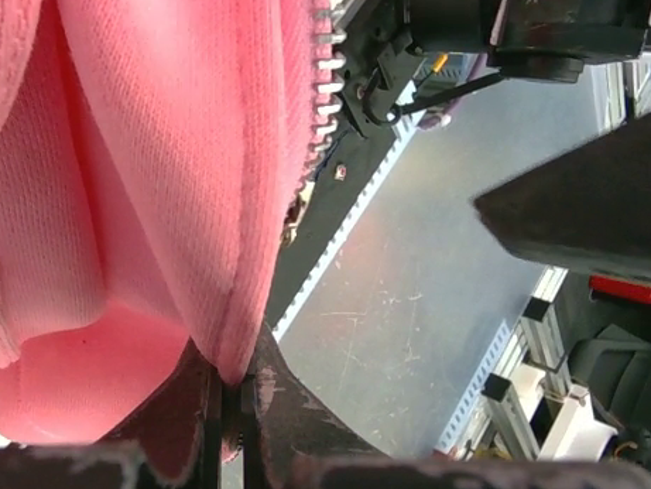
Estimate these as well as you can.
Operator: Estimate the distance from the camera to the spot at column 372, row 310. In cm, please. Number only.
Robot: 50.6
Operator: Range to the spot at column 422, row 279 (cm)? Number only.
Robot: 56.2
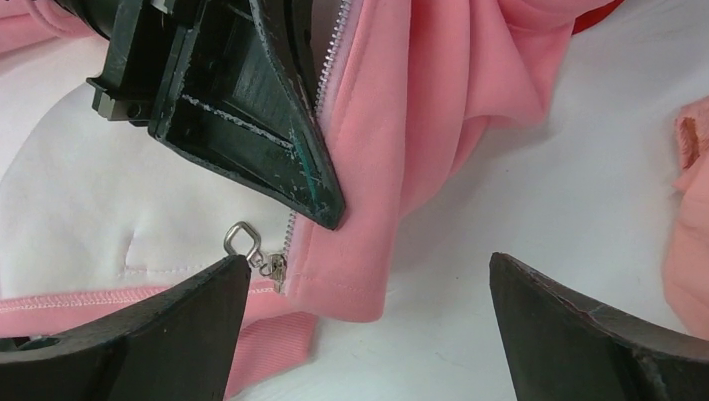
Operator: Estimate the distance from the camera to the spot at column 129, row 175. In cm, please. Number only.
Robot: 23.7
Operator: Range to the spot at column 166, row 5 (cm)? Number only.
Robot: 15.6
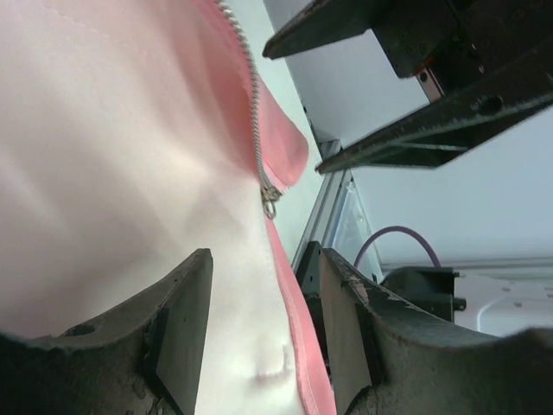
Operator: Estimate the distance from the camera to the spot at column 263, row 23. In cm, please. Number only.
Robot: 39.1
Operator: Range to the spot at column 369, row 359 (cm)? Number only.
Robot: 7.5
